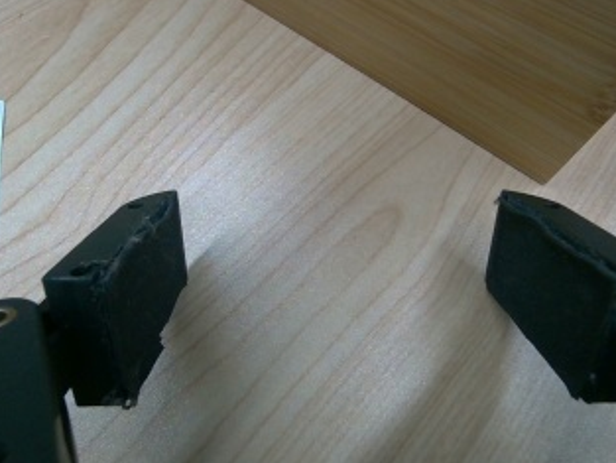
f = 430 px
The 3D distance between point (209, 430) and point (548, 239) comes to 7.5 cm.
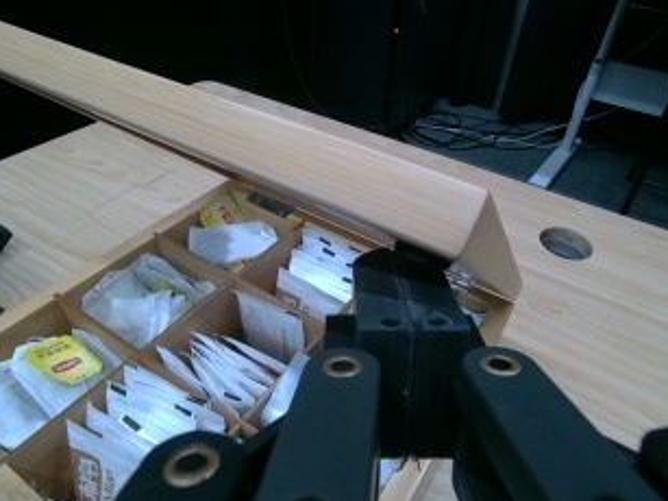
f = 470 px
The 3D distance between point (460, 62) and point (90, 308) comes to 232.1 cm.
